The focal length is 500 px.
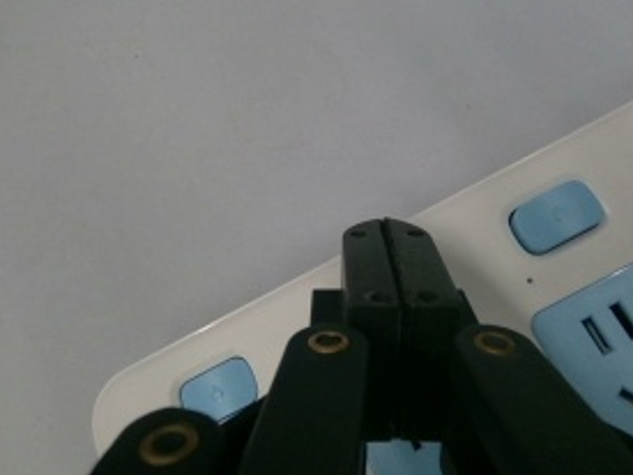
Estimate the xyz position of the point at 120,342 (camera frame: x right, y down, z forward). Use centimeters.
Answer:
(-5.9, 3.2, 15.4)

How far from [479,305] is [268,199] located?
0.243 feet

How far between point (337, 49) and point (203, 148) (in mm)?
54

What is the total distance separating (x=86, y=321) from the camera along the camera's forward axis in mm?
158

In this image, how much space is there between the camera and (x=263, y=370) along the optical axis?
11.3 centimetres

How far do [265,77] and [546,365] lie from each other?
5.18 inches

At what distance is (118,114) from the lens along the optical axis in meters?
0.175

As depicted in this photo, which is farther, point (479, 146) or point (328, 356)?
point (479, 146)

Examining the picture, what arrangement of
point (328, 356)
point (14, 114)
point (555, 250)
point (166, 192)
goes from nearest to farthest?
point (328, 356), point (555, 250), point (166, 192), point (14, 114)

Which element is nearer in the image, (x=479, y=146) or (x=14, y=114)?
(x=479, y=146)

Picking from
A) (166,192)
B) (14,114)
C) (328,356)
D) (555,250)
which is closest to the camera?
(328,356)

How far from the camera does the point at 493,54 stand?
14.9 centimetres

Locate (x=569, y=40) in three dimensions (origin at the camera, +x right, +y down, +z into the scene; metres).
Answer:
(0.075, -0.058, 0.144)

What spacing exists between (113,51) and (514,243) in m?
0.155

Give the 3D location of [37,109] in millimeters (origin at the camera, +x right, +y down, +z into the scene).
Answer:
(-102, -47, 184)

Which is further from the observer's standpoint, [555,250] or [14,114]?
[14,114]

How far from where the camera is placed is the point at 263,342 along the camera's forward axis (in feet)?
0.375

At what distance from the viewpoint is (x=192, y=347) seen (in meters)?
0.118

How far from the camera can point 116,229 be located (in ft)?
0.537

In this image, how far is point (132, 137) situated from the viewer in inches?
6.74

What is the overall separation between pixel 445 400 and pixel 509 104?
0.101m

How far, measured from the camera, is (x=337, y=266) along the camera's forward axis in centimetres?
10.8

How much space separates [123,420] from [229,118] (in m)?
0.095
